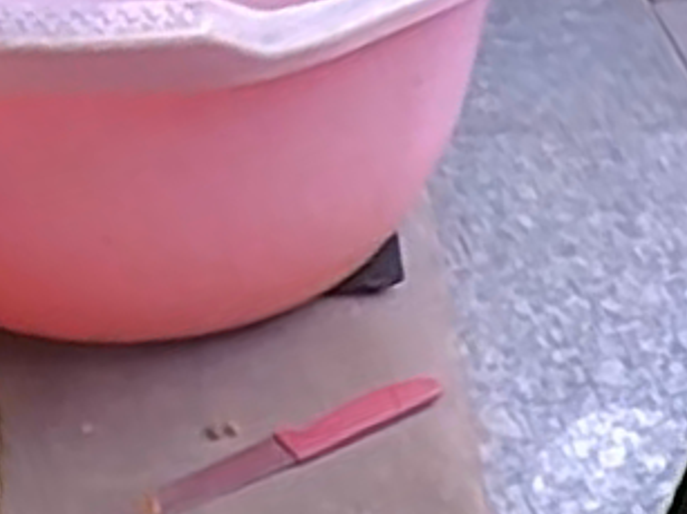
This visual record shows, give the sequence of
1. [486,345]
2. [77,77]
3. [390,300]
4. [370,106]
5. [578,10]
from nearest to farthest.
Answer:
1. [77,77]
2. [370,106]
3. [390,300]
4. [486,345]
5. [578,10]

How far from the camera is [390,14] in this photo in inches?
22.78

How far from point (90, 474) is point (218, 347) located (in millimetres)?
102

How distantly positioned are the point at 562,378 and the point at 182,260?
451mm

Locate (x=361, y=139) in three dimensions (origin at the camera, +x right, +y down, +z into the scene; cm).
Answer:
(0.8, -5.1, 63.4)

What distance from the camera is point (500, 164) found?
1.283 metres

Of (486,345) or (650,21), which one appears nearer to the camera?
(486,345)

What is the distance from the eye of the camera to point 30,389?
2.237 feet

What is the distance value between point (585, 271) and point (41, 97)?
0.688m

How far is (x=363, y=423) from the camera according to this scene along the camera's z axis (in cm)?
67.3

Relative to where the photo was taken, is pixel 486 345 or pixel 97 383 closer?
pixel 97 383

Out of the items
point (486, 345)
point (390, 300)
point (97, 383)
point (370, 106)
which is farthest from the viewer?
point (486, 345)

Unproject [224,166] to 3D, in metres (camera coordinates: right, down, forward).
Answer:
(-0.049, -0.037, 0.601)

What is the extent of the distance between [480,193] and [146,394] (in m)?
0.604

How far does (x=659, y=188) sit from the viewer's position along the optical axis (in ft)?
4.151

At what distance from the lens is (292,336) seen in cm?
73.0

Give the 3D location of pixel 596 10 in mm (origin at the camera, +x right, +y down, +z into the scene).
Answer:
(260, -255, 1525)

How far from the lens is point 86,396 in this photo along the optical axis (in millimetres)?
679

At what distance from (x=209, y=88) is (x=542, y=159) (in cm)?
77.8

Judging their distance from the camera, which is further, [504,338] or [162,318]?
[504,338]

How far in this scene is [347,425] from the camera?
2.196 ft

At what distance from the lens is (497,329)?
108.1 centimetres

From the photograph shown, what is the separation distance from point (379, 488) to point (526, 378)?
1.331 ft
